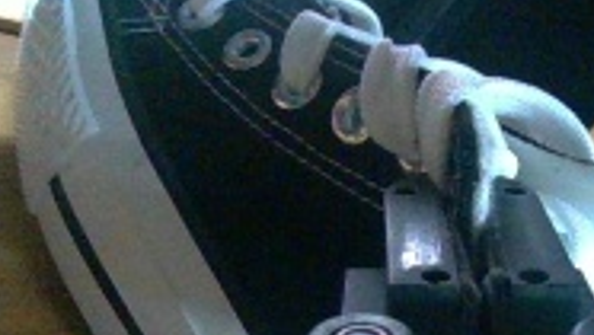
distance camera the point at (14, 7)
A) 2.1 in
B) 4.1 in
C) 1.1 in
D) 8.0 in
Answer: D
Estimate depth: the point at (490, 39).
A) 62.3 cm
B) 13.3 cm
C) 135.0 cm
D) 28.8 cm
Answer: C
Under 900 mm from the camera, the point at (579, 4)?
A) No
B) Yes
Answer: A
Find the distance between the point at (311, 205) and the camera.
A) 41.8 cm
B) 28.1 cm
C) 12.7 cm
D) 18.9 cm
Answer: C
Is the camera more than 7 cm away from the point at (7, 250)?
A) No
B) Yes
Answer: B
